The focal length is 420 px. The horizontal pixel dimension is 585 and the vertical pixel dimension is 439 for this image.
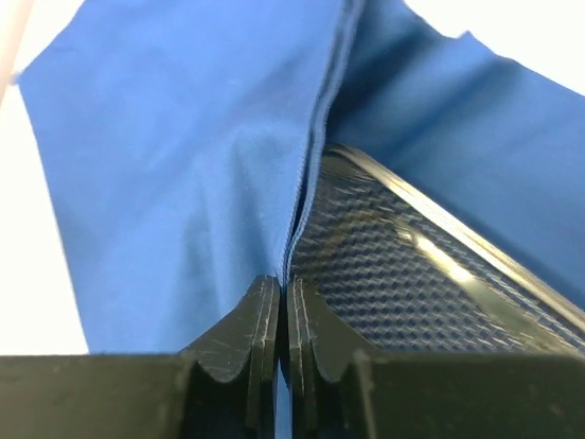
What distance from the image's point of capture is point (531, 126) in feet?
0.688

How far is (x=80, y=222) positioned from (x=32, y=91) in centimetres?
17.9

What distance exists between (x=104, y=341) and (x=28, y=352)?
158mm

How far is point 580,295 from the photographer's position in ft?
0.641

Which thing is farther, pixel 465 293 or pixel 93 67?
pixel 93 67

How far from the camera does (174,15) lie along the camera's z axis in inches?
13.88

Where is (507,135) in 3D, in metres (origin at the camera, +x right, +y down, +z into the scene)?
(0.110, -0.043, 0.215)

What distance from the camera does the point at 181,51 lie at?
13.65 inches

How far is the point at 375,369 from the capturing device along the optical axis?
33 mm

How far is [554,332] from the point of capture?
0.637ft

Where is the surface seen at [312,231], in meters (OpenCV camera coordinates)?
(0.011, 0.007, 0.247)

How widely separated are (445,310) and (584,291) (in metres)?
0.063

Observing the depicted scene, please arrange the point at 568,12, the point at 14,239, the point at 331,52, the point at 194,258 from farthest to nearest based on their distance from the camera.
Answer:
1. the point at 14,239
2. the point at 194,258
3. the point at 331,52
4. the point at 568,12

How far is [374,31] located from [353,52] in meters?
0.017

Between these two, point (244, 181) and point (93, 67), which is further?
point (93, 67)

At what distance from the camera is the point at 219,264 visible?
0.263 metres

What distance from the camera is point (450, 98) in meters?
0.228
